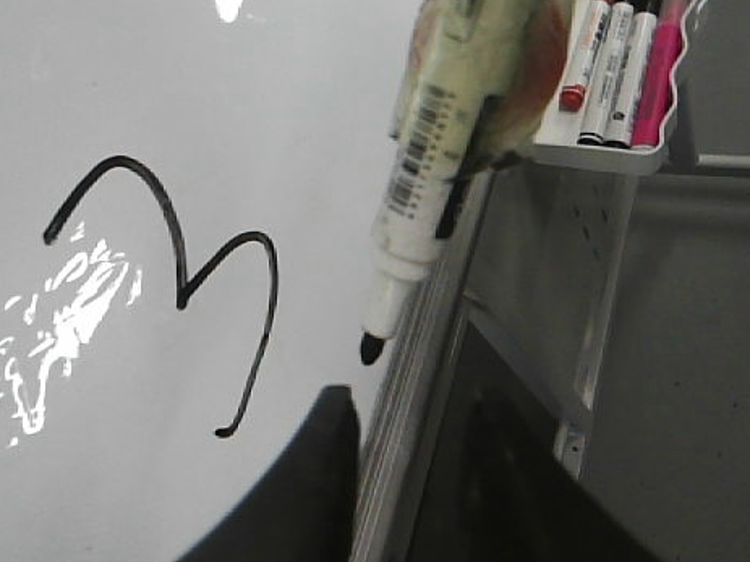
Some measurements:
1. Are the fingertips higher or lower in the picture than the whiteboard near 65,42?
Lower
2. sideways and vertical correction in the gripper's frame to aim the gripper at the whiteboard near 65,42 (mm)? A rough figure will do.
left: 108, then up: 34
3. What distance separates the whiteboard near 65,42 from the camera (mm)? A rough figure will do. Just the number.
257
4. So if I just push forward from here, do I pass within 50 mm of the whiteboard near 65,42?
Nope
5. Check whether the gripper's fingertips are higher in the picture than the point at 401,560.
Yep
